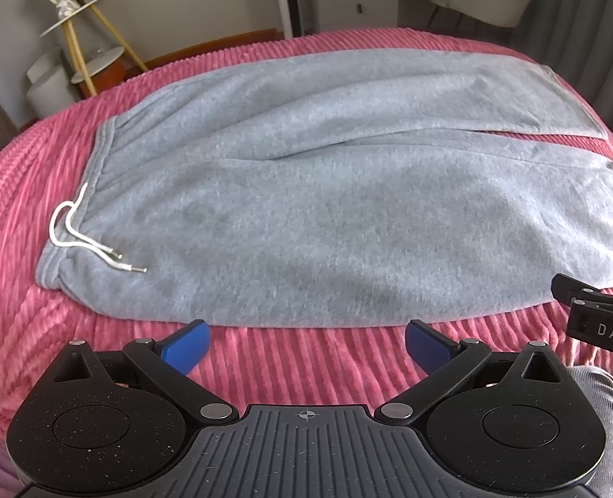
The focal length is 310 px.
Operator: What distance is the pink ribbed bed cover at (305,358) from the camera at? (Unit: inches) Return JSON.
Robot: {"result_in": 9.7}
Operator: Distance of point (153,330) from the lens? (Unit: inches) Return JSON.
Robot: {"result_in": 10.6}
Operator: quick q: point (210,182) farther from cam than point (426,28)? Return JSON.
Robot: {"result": false}
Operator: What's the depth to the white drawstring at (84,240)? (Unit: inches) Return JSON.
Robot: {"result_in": 12.5}
